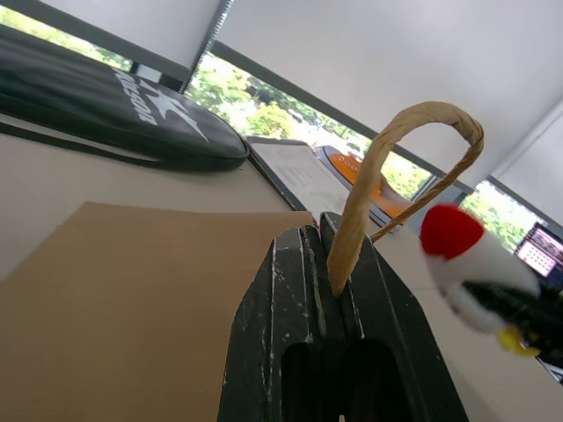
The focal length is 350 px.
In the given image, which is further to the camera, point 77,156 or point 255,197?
point 255,197

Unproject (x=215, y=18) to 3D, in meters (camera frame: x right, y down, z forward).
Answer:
(-0.120, -0.356, 0.635)

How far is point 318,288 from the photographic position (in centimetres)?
6.4

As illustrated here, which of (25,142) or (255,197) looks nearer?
(25,142)

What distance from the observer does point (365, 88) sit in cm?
89.2

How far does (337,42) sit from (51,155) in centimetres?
66.4

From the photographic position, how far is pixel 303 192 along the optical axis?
1.862 ft

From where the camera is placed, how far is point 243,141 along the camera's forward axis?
587 mm

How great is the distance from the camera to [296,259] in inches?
2.73

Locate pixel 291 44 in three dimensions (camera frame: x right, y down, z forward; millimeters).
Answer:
(22, -363, 752)

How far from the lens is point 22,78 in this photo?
13.44 inches

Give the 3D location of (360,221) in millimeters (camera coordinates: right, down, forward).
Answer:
(14, 2, 64)

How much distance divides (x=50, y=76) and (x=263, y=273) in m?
0.426

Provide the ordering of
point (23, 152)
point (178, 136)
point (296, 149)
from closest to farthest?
1. point (23, 152)
2. point (178, 136)
3. point (296, 149)

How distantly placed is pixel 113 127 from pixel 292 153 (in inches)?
13.72

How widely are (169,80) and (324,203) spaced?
15.34 inches

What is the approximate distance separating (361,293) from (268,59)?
0.774 metres

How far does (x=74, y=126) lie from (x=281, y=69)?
527 millimetres

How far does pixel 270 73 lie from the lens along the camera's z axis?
773mm

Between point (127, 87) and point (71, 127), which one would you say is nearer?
point (71, 127)

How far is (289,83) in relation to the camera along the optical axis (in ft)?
2.641

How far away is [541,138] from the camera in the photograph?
1.330m

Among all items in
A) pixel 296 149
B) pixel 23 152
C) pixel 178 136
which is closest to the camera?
pixel 23 152
